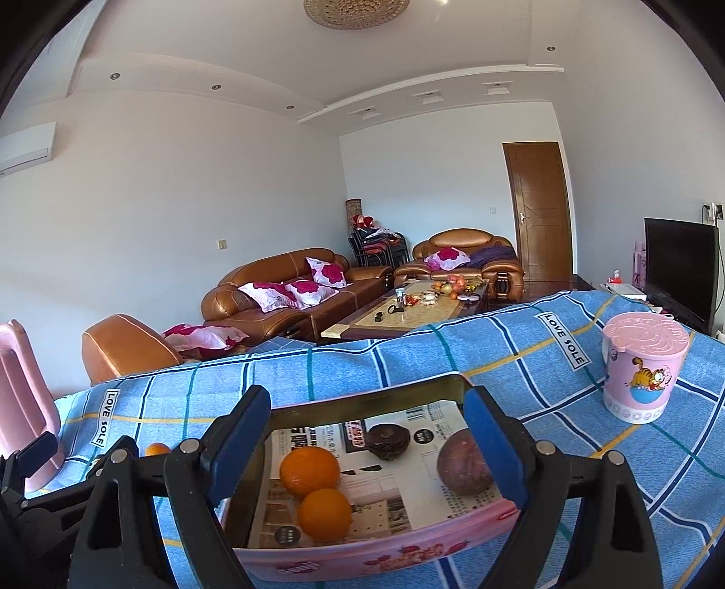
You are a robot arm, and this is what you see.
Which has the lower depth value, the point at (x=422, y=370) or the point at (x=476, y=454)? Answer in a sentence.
The point at (x=476, y=454) is nearer.
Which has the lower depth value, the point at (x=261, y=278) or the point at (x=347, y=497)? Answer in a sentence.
The point at (x=347, y=497) is nearer.
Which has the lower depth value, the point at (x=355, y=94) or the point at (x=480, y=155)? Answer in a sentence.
The point at (x=355, y=94) is nearer.
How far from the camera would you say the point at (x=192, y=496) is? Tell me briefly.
Looks like 4.8 cm.
